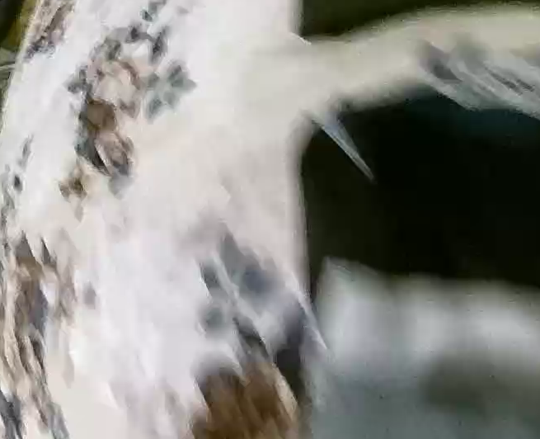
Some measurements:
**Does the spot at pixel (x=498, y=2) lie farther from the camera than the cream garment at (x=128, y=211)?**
no

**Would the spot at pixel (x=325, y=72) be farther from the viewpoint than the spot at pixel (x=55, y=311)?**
no

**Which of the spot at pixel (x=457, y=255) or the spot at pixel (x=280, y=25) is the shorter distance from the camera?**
the spot at pixel (x=457, y=255)

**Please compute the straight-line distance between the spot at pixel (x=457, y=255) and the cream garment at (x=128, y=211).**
around 11.2 inches

